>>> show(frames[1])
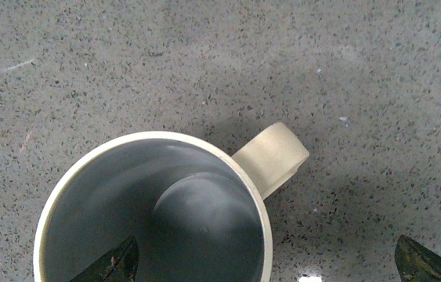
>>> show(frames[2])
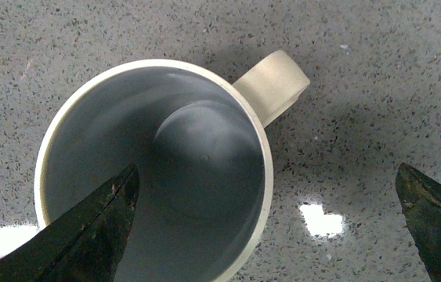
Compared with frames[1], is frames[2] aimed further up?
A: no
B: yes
A
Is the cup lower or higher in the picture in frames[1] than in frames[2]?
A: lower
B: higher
A
